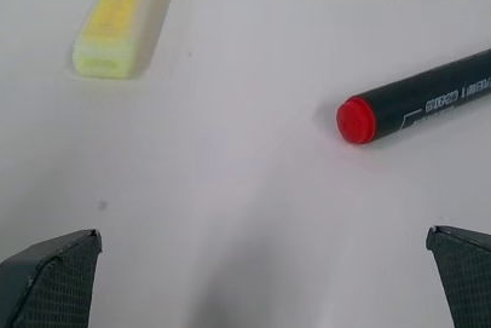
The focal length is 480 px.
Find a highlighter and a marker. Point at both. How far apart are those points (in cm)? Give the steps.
Highlighter: pixel (125, 3), depth ≈ 21.6 cm
Marker: pixel (455, 84), depth ≈ 19.0 cm
Offset across the image ≈ 14.4 cm
Depth offset = 21.6 - 19.0 = 2.6 cm
Distance = √(offset across the image² + depth offset²) = √(14.4² + 2.6²) = 14.6 cm
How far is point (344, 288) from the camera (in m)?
0.146
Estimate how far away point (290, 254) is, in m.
0.153
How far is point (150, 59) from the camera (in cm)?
21.1
